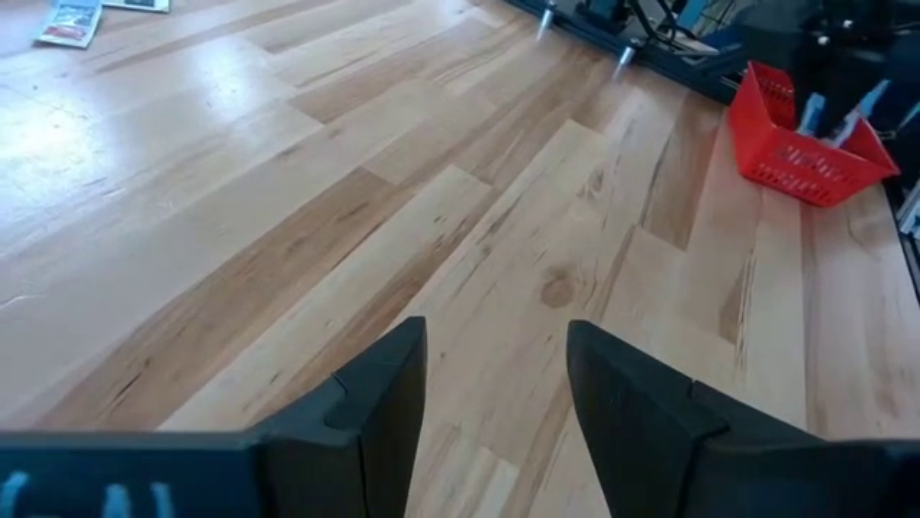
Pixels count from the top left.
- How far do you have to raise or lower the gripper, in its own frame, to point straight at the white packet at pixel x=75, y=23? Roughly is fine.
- Estimate: 11 cm up.
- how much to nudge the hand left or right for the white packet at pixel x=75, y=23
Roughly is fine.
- About 30 cm left, I think.
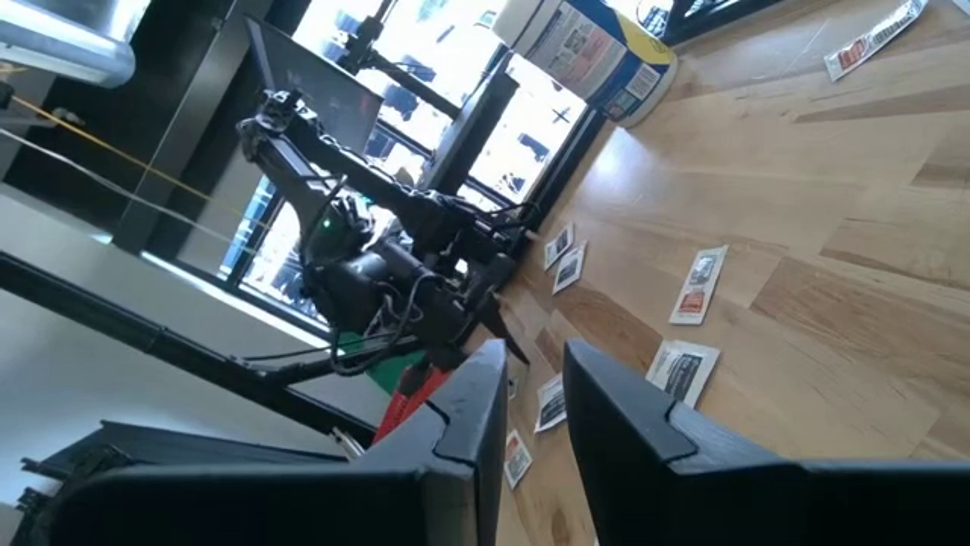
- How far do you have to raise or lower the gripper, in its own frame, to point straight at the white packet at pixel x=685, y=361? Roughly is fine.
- Estimate: 11 cm down.
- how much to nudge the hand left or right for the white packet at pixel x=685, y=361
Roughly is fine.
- About 11 cm right, I think.
